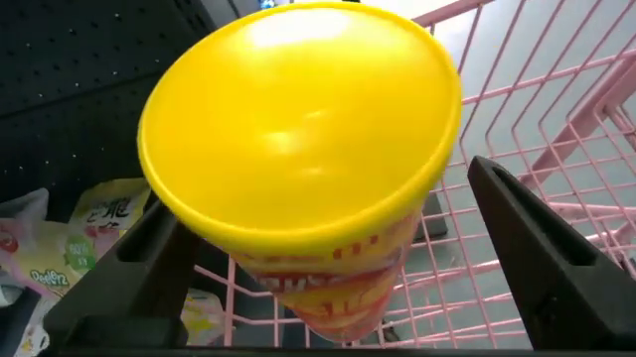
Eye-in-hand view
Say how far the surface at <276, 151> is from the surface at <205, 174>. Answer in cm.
1.4 cm
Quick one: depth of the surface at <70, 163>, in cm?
46.6 cm
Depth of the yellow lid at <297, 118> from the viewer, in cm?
6.4 cm
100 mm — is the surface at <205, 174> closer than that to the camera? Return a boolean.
True
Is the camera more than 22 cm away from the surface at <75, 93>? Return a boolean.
True
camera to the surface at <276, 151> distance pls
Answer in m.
0.061 m
